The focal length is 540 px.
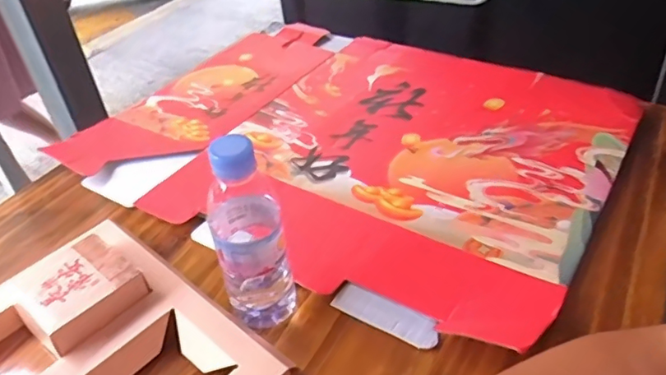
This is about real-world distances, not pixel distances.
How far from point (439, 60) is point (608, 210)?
383mm

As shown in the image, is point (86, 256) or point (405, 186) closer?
point (86, 256)

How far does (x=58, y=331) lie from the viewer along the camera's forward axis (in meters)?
0.44

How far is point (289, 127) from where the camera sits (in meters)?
0.73

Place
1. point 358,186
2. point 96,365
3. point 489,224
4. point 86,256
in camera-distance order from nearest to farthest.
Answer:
point 96,365 < point 86,256 < point 489,224 < point 358,186

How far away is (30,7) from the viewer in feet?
3.21

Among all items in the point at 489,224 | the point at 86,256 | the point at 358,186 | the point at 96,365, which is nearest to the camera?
the point at 96,365

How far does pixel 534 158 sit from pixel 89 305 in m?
0.50

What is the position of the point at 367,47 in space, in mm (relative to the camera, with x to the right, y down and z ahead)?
(59, -238, 919)

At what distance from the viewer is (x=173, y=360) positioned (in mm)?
461

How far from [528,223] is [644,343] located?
0.21 meters

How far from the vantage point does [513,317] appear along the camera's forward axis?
0.45 meters

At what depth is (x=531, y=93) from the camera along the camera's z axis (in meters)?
0.75

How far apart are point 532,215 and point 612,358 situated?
234 millimetres

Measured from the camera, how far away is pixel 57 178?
0.69 m

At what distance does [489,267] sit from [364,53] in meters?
0.50

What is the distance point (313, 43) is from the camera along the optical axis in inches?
36.41

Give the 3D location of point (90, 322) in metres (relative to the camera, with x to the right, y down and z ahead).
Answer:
(-0.202, 0.113, 0.452)

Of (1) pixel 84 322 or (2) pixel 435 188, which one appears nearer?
(1) pixel 84 322

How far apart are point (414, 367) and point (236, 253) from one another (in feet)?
0.56

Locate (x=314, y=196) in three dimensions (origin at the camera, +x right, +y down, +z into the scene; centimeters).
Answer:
(-2.1, 1.0, 61.0)

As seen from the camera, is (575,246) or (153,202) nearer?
(575,246)

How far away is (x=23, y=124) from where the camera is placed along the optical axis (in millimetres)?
1764
